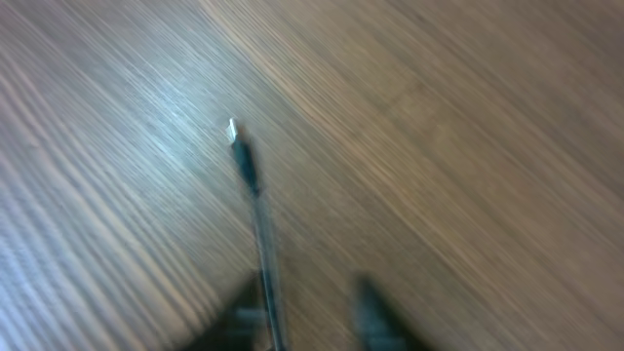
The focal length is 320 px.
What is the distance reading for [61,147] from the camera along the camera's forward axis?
7.71 inches

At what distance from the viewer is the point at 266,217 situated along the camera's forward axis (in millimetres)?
205

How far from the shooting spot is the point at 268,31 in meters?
0.251

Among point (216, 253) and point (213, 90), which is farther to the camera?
point (213, 90)

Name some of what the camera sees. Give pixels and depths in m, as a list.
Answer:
- pale-tipped plug [235, 132]: 0.219 m

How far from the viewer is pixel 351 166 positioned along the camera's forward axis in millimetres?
227

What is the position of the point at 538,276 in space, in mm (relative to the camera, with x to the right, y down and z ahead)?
(163, 72, 226)

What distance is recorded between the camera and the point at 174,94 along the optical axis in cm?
22.0

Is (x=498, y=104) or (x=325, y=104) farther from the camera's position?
(x=498, y=104)

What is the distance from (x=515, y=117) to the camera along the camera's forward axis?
10.58 inches

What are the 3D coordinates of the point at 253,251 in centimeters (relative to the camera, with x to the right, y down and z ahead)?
(-3.7, 4.7, 19.7)

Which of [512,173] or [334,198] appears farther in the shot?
[512,173]

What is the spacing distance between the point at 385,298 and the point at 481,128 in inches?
6.29

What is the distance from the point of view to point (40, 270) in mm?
174

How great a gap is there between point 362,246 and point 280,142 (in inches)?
3.55

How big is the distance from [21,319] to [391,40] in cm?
31.2

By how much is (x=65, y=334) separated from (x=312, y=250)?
14.2 centimetres

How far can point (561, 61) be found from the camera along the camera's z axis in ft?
0.986
